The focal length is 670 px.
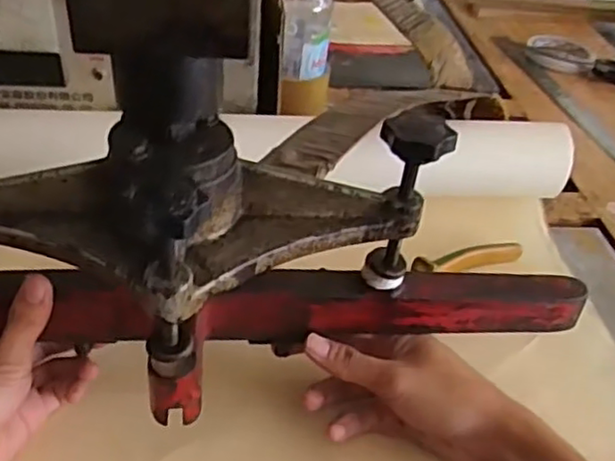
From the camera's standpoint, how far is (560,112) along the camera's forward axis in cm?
85.5

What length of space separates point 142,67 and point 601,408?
0.374 metres

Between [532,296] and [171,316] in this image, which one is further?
[532,296]

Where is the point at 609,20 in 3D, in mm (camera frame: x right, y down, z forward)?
(497, -341, 1166)

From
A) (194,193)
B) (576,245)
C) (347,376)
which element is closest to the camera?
(194,193)

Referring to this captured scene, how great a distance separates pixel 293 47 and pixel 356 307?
1.395 ft

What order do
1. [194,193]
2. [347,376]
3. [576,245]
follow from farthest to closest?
[576,245]
[347,376]
[194,193]

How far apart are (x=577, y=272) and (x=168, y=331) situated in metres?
0.411

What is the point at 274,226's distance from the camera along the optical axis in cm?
34.6

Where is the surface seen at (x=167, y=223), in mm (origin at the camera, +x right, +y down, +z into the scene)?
(-55, -2, 262)

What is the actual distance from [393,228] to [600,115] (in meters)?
0.676

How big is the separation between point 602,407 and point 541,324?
9.9 centimetres

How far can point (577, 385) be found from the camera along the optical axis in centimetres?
47.1

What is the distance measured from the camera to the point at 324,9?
72.2cm

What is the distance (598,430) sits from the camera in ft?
1.455

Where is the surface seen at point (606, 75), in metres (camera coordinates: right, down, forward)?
(0.409, -0.208, 0.960)

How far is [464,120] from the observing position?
0.637 meters

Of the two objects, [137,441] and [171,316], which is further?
[137,441]

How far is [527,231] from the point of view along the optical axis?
0.623 metres

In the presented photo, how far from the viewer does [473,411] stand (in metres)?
0.369

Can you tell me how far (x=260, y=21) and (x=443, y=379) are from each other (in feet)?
1.130

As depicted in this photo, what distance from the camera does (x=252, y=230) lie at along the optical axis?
0.340 metres

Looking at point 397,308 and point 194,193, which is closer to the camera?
point 194,193
